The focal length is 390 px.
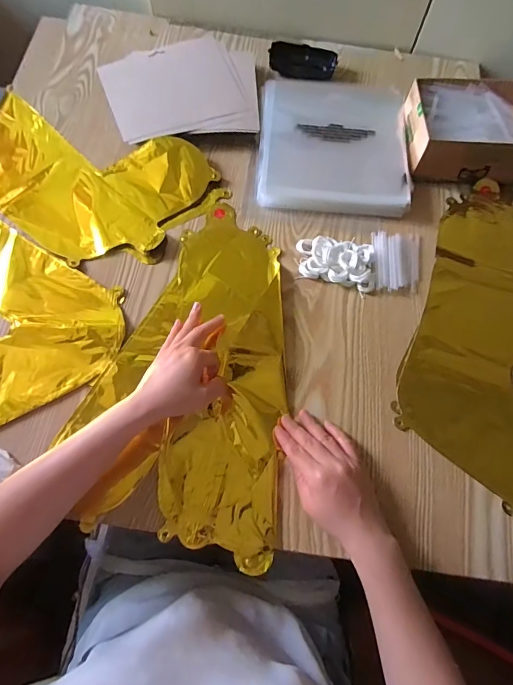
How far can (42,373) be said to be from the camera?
0.465m

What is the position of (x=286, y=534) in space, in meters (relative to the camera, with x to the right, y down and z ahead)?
(0.032, 0.204, 0.416)

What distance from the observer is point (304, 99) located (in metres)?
0.613

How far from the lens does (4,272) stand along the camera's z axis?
0.519m

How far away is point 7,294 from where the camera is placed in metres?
0.505

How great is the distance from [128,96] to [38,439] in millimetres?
509

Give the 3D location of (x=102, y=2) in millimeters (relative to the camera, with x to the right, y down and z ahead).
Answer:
(-476, -1048, 1208)

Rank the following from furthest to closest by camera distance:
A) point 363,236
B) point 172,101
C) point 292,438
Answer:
point 172,101
point 363,236
point 292,438

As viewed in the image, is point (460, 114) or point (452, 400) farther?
point (460, 114)

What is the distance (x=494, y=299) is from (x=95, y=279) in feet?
1.750

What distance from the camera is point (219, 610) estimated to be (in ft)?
1.345

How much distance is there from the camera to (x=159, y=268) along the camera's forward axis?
0.526 m

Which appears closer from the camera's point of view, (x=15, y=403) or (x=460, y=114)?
(x=15, y=403)

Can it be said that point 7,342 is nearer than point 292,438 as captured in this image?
No

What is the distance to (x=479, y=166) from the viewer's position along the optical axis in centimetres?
57.3

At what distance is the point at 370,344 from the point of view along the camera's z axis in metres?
0.496

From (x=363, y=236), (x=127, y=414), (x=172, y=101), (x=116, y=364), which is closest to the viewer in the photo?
(x=127, y=414)

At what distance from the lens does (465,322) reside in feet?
1.681

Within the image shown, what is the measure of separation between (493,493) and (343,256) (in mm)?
328

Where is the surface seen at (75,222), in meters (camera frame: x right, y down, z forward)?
(-0.250, -0.165, 0.540)

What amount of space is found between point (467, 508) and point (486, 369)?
0.553 ft

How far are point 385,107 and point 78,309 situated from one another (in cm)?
54.9

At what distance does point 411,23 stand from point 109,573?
0.995 m
